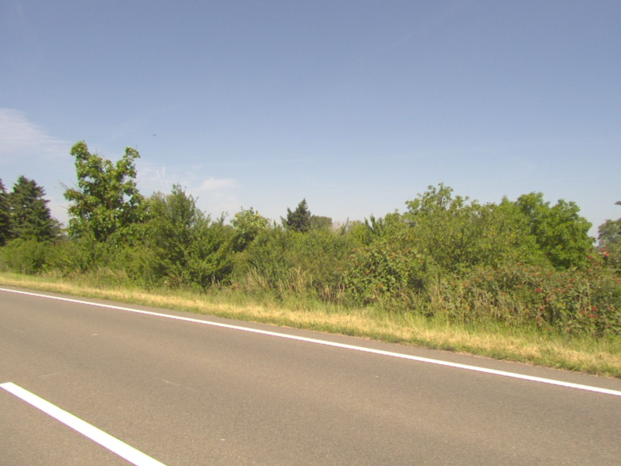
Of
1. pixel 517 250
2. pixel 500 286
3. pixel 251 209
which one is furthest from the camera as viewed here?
pixel 251 209

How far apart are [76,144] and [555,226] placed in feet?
137

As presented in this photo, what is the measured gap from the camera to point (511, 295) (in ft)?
29.9

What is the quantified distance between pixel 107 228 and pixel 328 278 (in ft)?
43.7

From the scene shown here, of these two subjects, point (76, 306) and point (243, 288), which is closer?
point (76, 306)

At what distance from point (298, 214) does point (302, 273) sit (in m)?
63.2

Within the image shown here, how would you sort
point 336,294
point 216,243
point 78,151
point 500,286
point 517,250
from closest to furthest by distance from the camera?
point 500,286
point 336,294
point 517,250
point 216,243
point 78,151

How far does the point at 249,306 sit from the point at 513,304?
20.5 ft

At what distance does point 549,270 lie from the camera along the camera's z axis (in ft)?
30.2

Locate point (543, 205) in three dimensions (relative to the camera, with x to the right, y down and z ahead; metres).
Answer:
(21.76, -2.42, 45.25)

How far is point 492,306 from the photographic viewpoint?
888cm

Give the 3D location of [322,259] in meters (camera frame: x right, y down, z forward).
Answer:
(0.32, 0.66, 12.58)

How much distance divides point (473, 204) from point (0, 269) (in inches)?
1285

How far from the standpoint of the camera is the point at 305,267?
12863 mm

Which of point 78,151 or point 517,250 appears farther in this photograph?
point 78,151

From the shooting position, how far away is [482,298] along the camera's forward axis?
9741mm

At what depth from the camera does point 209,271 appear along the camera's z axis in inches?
583

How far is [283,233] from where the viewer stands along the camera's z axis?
16171mm

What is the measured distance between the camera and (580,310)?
8201 mm

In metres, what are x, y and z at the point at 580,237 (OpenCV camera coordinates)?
(23.15, 0.42, 41.53)

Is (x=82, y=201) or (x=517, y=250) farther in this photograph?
(x=82, y=201)

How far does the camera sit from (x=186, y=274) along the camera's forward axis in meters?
14.8

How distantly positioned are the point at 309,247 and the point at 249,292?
102 inches
